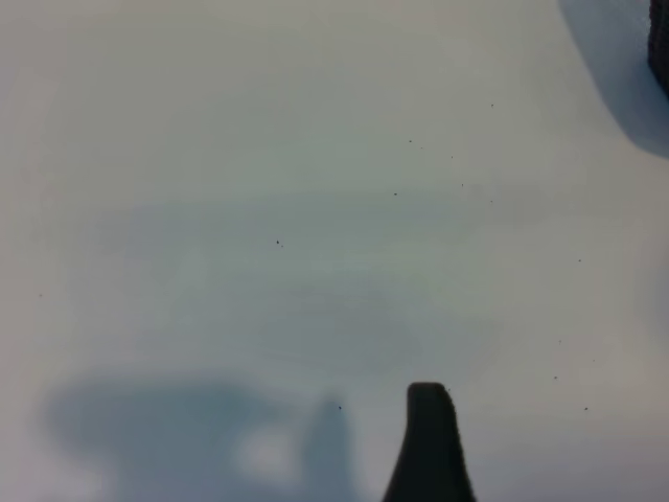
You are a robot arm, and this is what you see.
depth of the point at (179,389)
Depth: 11.0 in.

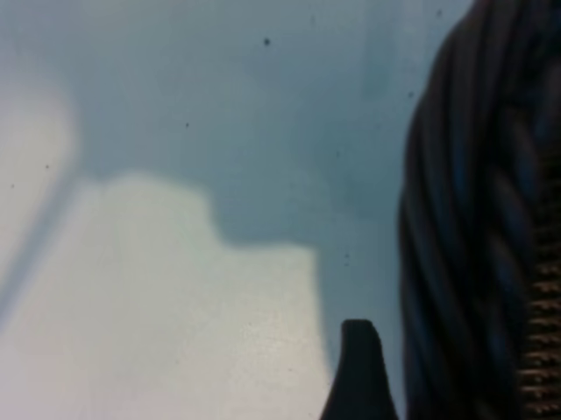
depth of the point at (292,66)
Depth: 4.8 in.

